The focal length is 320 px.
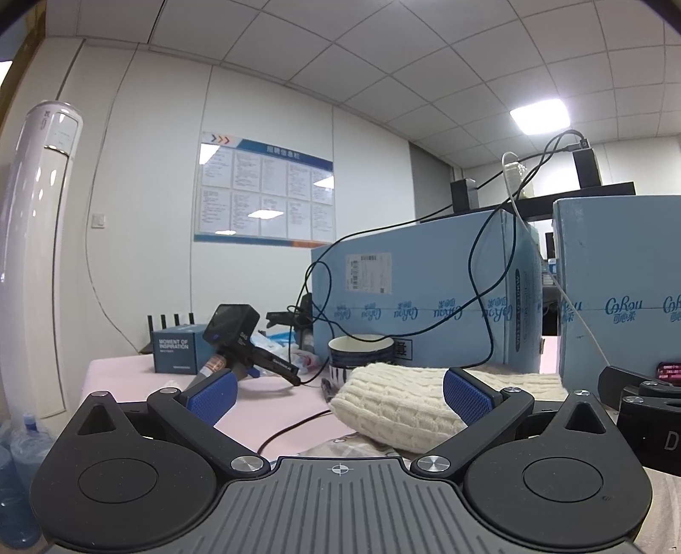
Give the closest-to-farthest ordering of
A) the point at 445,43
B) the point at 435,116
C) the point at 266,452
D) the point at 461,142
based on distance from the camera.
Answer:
the point at 266,452 → the point at 445,43 → the point at 435,116 → the point at 461,142

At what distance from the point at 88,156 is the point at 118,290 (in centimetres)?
90.9

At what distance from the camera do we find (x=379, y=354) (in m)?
0.500

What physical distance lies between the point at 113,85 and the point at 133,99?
0.218 metres

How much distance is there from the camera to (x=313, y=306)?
0.766 meters

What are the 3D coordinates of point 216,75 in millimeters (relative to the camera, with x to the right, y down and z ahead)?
(-989, -1721, 1926)

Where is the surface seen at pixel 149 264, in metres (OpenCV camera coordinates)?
(-1.217, -0.182, 1.733)

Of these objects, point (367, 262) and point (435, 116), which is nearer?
point (367, 262)

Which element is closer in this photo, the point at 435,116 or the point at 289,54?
the point at 289,54

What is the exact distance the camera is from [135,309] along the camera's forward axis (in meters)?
1.667

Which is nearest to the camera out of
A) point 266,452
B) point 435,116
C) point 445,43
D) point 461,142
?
point 266,452

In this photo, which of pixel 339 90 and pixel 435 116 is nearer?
pixel 339 90

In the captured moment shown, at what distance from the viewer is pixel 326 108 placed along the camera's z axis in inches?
103.84

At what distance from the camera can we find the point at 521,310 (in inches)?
16.68

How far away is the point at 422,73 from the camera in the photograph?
2.130 m

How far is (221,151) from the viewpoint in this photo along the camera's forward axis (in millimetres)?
2039

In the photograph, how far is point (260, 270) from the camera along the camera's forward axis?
2277mm

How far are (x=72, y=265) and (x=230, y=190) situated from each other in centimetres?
122.4

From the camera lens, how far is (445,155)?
3.782 metres

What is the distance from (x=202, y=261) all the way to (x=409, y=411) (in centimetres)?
200.4

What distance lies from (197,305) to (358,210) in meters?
1.689

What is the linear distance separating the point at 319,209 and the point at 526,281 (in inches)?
91.90

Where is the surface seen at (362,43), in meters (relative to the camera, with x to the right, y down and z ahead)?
(0.148, -1.834, 1.794)
